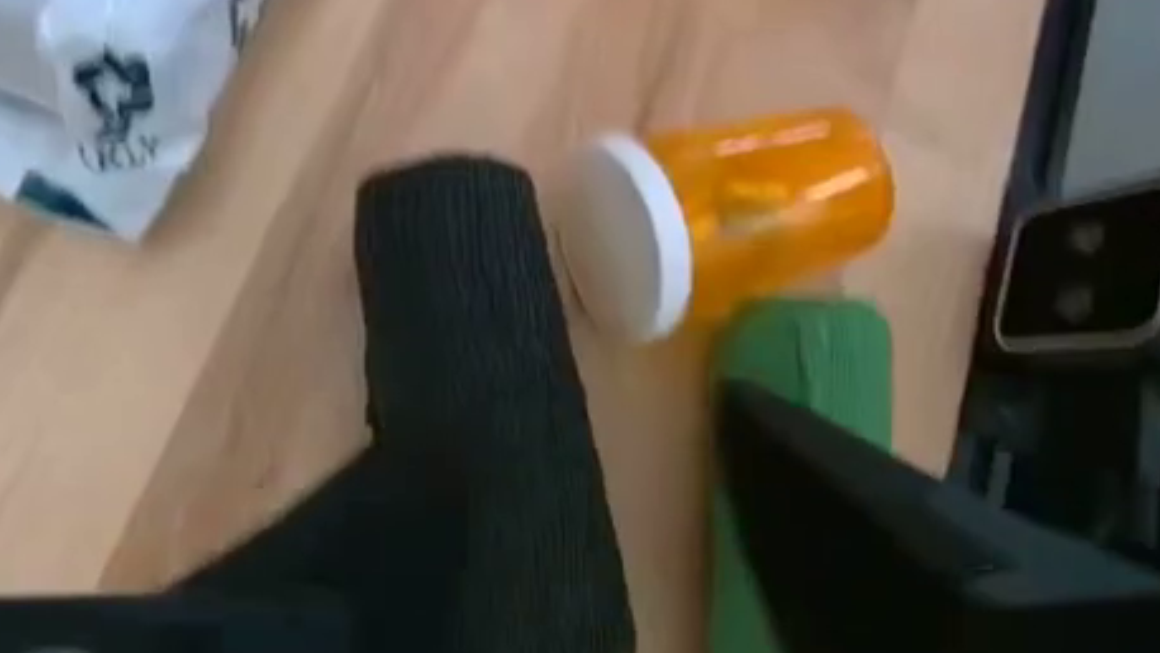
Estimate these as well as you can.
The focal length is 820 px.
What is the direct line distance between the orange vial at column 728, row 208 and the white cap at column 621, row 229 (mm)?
22
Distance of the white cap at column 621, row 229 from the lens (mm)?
161
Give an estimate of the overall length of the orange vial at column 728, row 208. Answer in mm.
72
